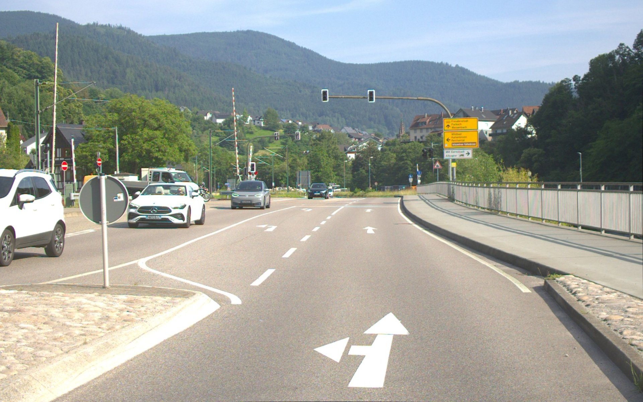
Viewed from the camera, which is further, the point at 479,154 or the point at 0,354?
the point at 479,154

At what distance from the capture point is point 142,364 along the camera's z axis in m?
9.16

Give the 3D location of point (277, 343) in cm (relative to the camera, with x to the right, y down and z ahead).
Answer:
(-39, 134, 1061)

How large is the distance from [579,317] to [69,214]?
11.7m

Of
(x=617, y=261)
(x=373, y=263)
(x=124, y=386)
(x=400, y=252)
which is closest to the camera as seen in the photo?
(x=124, y=386)

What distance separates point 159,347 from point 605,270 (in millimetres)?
9082

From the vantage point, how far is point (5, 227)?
19.2 m

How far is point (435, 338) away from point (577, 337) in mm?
1427

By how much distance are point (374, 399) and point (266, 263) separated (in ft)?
40.1

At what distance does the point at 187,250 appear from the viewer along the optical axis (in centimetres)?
2365

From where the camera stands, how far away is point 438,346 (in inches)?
419

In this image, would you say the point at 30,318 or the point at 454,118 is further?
the point at 454,118

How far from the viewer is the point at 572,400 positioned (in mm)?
7967

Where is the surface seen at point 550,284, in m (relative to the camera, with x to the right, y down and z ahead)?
(3.35, 1.26, 16.68)

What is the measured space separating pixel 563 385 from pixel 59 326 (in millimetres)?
4452

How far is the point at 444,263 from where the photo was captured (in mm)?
20811

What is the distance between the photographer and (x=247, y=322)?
12163mm

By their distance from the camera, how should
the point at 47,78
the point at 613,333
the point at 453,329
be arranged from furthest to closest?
the point at 47,78, the point at 453,329, the point at 613,333

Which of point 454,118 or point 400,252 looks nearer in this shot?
point 400,252

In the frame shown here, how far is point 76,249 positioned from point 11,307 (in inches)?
420

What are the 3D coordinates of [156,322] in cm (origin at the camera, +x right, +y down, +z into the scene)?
(-153, 117, 1079)

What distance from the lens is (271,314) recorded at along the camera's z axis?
12847 mm

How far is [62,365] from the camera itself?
825 cm
